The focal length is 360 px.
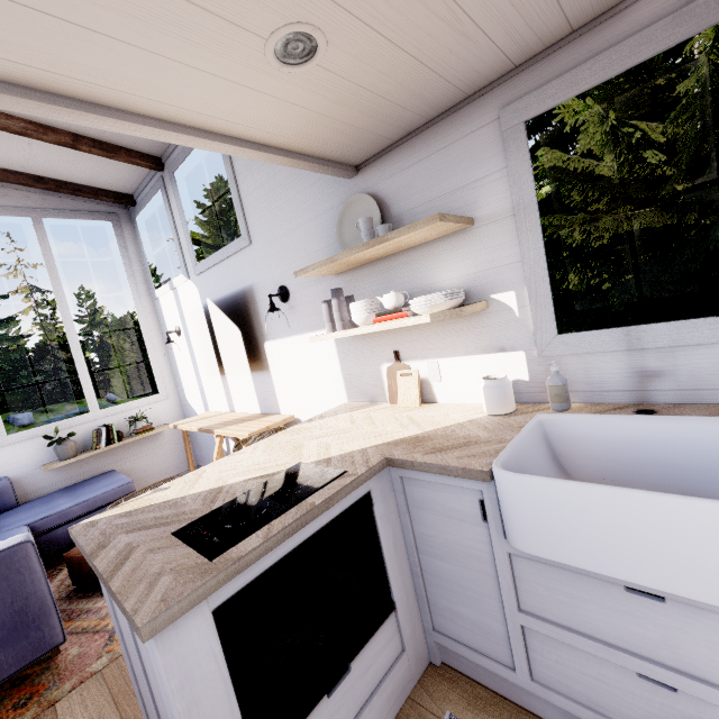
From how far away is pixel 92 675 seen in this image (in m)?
2.05

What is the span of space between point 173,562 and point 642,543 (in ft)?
4.42

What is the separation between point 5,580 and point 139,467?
2822 mm

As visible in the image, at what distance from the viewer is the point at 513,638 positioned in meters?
1.37

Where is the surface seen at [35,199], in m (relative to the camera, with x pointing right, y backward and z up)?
(-3.71, -4.11, 1.83)

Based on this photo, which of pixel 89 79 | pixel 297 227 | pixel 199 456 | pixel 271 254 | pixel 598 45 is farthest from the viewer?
pixel 199 456

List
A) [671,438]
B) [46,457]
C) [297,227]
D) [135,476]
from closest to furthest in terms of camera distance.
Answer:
[671,438]
[297,227]
[46,457]
[135,476]

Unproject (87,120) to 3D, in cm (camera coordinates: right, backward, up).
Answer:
(-97, -127, 85)

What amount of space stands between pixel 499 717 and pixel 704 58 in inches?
195

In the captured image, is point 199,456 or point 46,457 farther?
point 199,456

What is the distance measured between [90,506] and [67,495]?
435 mm

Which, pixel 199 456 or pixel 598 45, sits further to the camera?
pixel 199 456

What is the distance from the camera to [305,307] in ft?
9.42

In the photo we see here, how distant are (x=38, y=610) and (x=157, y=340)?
3.44 metres

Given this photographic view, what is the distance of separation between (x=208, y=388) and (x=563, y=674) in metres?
4.11

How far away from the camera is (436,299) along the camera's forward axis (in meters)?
1.76

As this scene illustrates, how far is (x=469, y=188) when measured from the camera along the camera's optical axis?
5.99 feet

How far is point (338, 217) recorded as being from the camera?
2375 mm

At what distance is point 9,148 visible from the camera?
342 cm

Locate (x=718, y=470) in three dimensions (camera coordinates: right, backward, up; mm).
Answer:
(1213, -1215, -374)

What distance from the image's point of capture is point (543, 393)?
71.4 inches

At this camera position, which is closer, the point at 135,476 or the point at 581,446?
the point at 581,446

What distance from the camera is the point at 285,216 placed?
2779 mm
